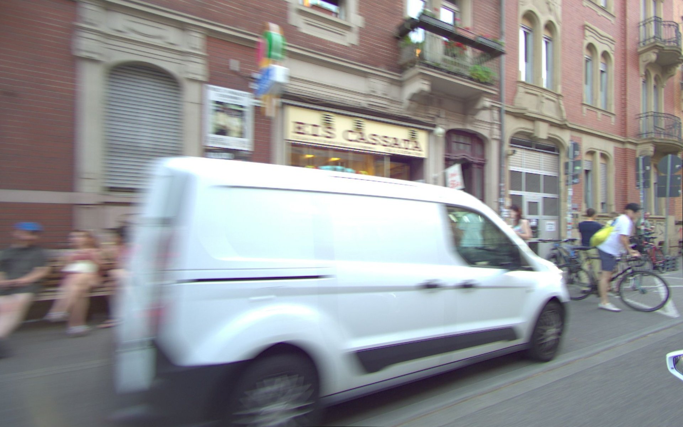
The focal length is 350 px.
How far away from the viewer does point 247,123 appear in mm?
6213

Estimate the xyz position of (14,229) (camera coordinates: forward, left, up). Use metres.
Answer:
(4.35, 4.10, -0.16)

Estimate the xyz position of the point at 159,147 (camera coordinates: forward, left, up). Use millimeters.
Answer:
(5693, 3007, 1069)

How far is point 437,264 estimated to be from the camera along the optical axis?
289cm

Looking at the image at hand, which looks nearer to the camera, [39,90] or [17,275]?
[17,275]

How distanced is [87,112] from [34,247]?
190 cm

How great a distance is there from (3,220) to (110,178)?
130 centimetres

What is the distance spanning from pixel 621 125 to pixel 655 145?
233 centimetres

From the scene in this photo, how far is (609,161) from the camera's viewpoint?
13079 mm

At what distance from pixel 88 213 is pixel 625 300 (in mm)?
8565

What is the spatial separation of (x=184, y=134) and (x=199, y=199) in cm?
424

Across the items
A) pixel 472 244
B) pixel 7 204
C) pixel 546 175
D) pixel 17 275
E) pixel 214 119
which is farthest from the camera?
pixel 546 175

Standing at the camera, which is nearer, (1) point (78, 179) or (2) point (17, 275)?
(2) point (17, 275)

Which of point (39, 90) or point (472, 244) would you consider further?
point (39, 90)

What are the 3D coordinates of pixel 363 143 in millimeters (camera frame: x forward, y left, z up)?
(7424, -415, 1482)

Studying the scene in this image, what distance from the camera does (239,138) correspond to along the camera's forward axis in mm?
6123

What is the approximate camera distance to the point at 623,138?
13.4 m

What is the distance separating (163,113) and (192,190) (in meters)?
4.60

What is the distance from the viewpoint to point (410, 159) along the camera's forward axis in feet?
28.3

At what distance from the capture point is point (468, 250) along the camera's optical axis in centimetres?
312

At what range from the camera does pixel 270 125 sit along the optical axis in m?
6.40

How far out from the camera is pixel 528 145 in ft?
35.7

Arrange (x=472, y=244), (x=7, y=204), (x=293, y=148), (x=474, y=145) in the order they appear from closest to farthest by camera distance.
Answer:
(x=472, y=244) < (x=7, y=204) < (x=293, y=148) < (x=474, y=145)
